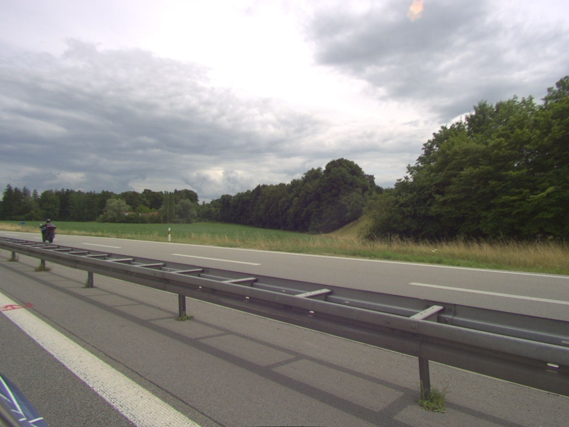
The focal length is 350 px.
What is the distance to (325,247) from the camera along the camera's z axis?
75.9 feet

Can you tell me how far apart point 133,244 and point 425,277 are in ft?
67.9

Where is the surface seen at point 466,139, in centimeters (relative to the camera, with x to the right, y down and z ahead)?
(1666, -657, 3222)

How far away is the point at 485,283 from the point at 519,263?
8.23 m

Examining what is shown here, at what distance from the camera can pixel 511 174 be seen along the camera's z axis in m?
24.3

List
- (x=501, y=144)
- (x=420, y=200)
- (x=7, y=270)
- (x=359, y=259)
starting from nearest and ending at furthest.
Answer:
(x=7, y=270), (x=359, y=259), (x=501, y=144), (x=420, y=200)

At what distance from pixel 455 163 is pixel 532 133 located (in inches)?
223

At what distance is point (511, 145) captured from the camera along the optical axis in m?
25.9

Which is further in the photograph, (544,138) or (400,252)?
(544,138)

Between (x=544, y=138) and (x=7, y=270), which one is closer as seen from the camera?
(x=7, y=270)

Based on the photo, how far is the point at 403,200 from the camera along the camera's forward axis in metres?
31.4

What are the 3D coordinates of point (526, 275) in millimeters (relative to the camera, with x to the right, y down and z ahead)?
(7036, 1769, 10242)

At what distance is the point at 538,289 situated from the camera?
827cm

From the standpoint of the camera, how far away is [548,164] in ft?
78.2

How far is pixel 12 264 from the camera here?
13161 millimetres

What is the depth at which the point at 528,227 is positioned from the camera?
24.0 meters

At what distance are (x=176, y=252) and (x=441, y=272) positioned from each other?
13.3 m

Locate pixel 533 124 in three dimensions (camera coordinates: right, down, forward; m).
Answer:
(18.27, -6.38, 25.80)

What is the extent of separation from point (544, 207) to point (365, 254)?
46.7 feet

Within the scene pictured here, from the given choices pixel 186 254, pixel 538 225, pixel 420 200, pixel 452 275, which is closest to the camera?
pixel 452 275

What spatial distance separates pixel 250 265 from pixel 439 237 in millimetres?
24610

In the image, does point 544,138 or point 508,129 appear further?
point 508,129

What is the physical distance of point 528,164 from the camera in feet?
87.1
